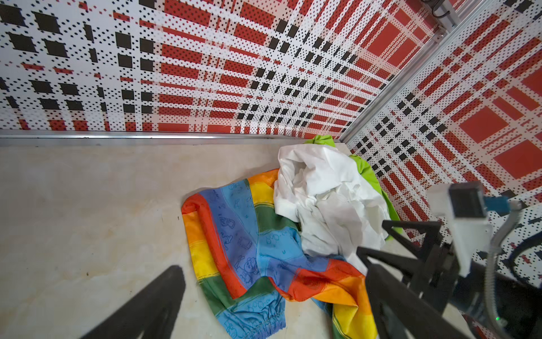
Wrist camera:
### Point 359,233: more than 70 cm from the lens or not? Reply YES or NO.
NO

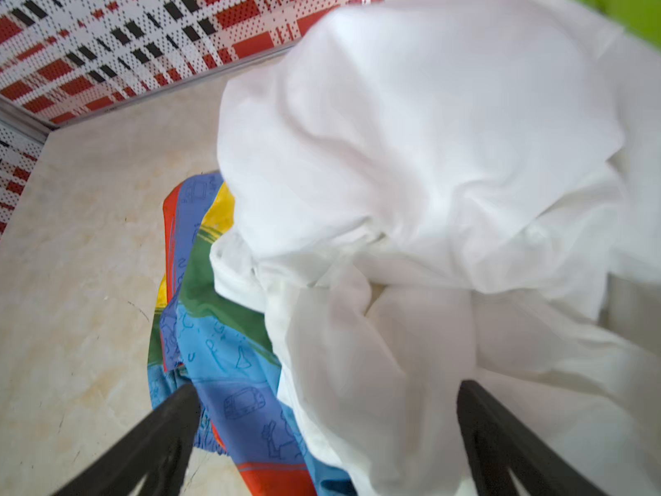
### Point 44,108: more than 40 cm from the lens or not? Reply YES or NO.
YES

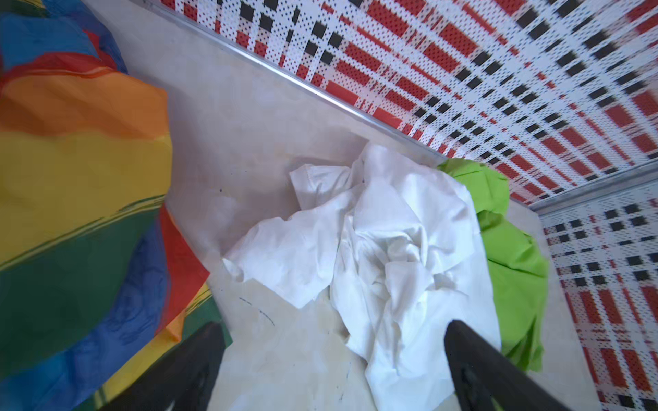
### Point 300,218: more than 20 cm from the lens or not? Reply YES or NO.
YES

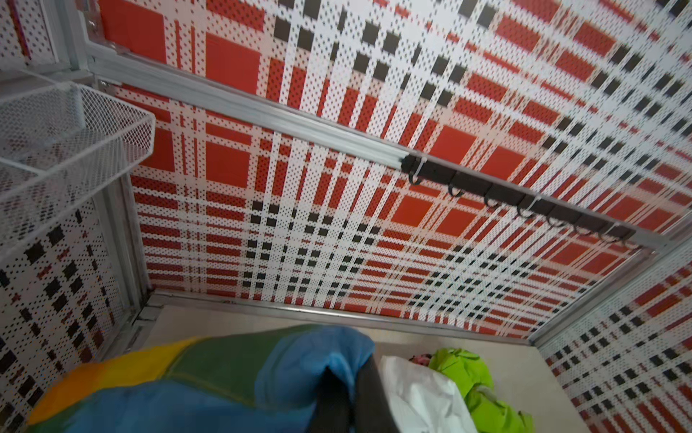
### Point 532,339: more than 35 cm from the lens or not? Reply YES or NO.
YES

